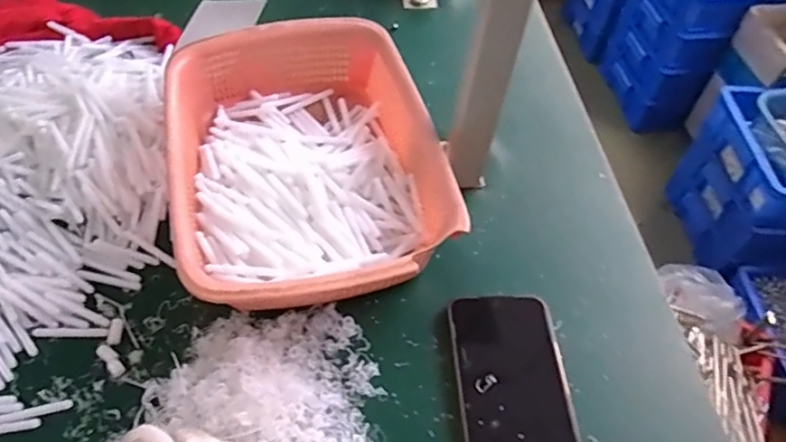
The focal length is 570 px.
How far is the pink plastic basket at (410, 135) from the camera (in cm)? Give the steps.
Edge pixels: (169, 204), (467, 206)
True size ≈ 26.1 cm
Size in pixels = √((467 - 169)² + (206 - 204)²) = 298 px
Distance = focal length · true size / size in pixels = 570 · 26.1 / 298 = 49.9 cm
